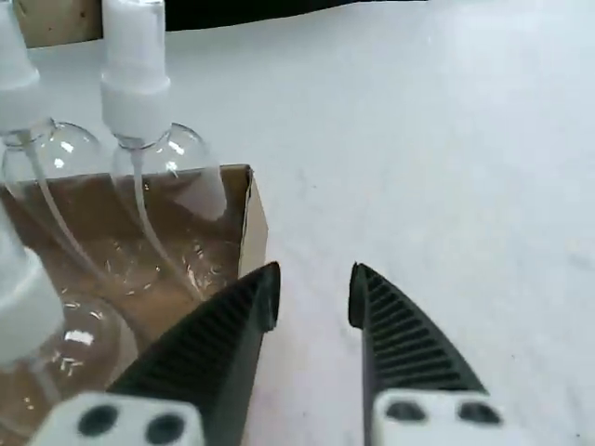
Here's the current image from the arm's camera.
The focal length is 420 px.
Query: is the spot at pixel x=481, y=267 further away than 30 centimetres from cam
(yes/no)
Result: no
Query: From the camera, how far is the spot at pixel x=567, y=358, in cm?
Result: 18.8 centimetres
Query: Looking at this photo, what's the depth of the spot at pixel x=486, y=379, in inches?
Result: 7.3 inches
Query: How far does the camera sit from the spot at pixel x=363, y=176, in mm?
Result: 260 millimetres
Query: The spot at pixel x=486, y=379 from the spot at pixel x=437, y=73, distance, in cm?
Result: 21.5 centimetres
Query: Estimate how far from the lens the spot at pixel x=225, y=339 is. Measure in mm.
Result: 101 millimetres
